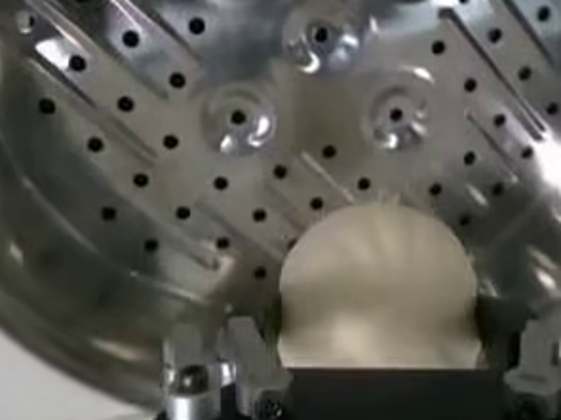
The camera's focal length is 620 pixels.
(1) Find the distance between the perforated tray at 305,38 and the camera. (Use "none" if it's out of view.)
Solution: 0.264 m
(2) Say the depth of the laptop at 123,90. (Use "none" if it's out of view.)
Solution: none
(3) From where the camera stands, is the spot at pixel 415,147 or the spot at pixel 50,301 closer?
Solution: The spot at pixel 50,301
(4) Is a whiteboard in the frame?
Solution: No
